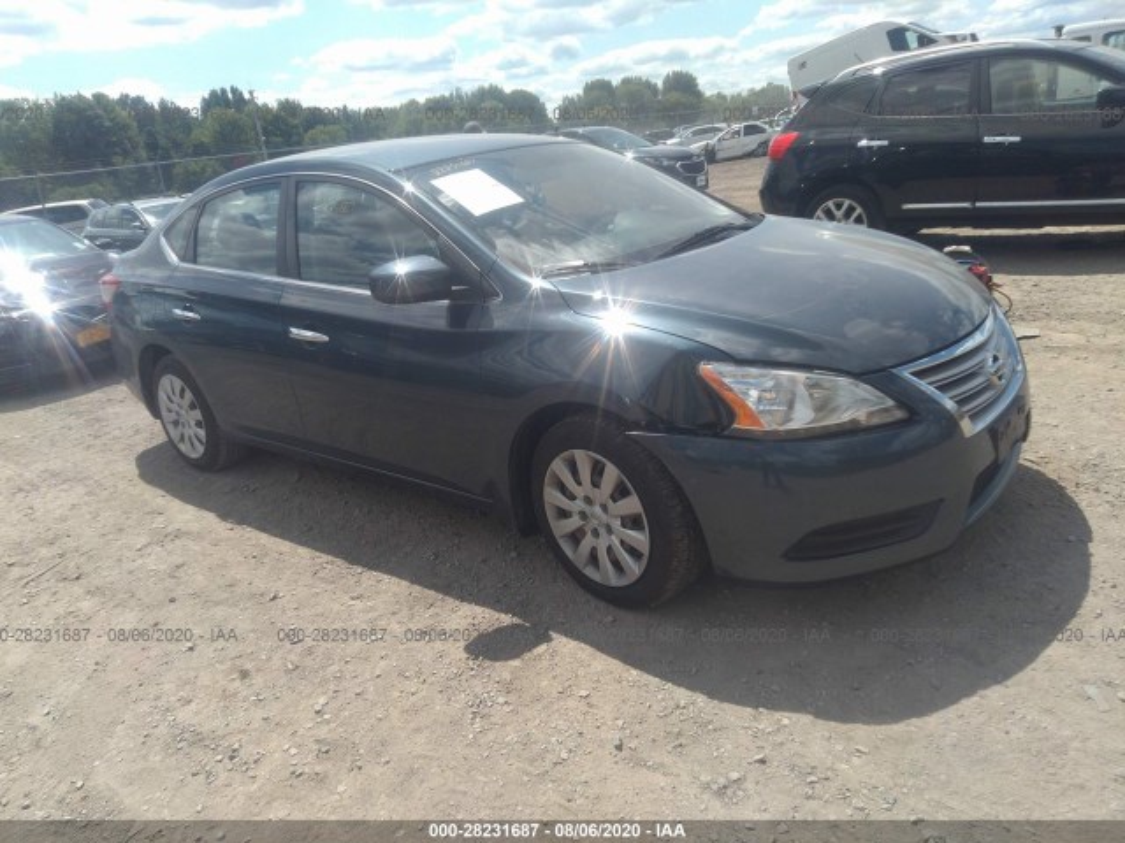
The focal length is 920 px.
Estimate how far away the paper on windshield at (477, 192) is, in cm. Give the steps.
Opposite edges: (430, 182), (524, 201)
Actual span ≈ 39.0 cm
Apparent span = √((524 − 430)² + (201 − 182)²) = 96 px
Distance = focal length × actual span / apparent span = 920 × 39.0 / 96 = 373.8 cm
